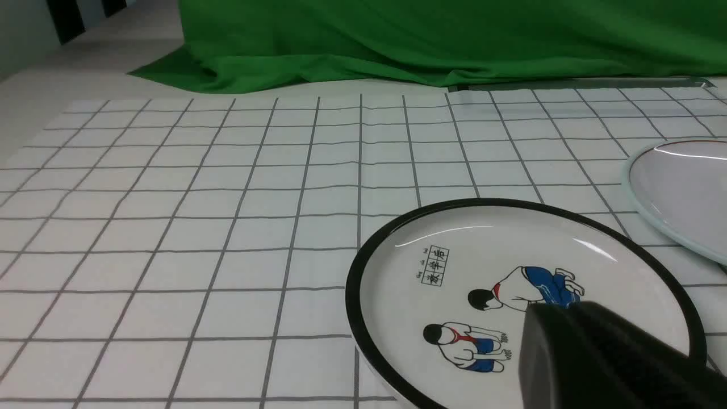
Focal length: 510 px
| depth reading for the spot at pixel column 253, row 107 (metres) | 0.55 |
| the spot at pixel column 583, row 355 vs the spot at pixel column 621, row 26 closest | spot at pixel column 583, row 355 |
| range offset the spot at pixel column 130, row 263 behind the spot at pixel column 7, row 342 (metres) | 0.05 |
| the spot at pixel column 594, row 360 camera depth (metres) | 0.09 |
